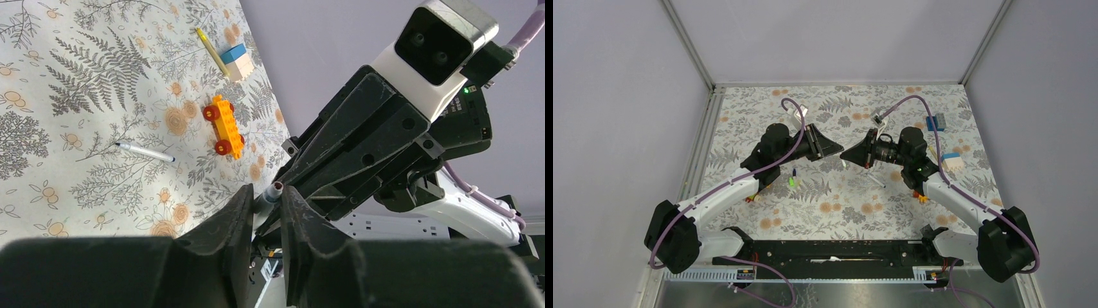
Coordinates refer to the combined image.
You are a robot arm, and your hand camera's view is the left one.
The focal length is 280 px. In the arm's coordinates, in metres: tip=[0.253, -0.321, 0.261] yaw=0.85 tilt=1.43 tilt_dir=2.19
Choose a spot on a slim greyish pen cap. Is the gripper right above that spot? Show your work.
Slim greyish pen cap: at (274, 190)
Spot straight below the gripper: (50, 229)
Gap right in the image ≈ -0.017 m (measured parallel to the ground, though from here the point appears right of the landing spot)
Gap up in the image ≈ -0.007 m (measured parallel to the ground, though from here the point appears above the landing spot)
Image right, in the arm's axes = (cos(yaw), sin(yaw)) = (cos(0.85), sin(0.85)) = (0.660, 0.751)
Image up, in the arm's axes = (-sin(yaw), cos(yaw)) = (-0.751, 0.660)
Move = gap right × image right + gap up × image up = -0.017 × (0.660, 0.751) + (-0.007) × (-0.751, 0.660) = (-0.006, -0.017) m
Goal = tip + move = (0.253, -0.321) + (-0.006, -0.017) = (0.247, -0.338) m
Length of the move = √((-0.006)² + (-0.017)²) = 0.018 m
Lined up (within 0.02 m)? 0.018 < 0.02, so yes
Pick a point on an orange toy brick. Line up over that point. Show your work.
Orange toy brick: at (223, 126)
Spot straight below the gripper: (50, 229)
Gap right in the image ≈ 0.196 m
Gap up in the image ≈ 0.210 m
Image right, in the arm's axes = (cos(yaw), sin(yaw)) = (cos(0.85), sin(0.85)) = (0.660, 0.751)
Image up, in the arm's axes = (-sin(yaw), cos(yaw)) = (-0.751, 0.660)
Move = gap right × image right + gap up × image up = 0.196 × (0.660, 0.751) + 0.210 × (-0.751, 0.660) = (-0.028, 0.286) m
Goal = tip + move = (0.253, -0.321) + (-0.028, 0.286) = (0.225, -0.035) m
Length of the move = √((-0.028)² + 0.286²) = 0.287 m
Lined up before the move (within 0.02 m)? 0.287 ≥ 0.02, so no
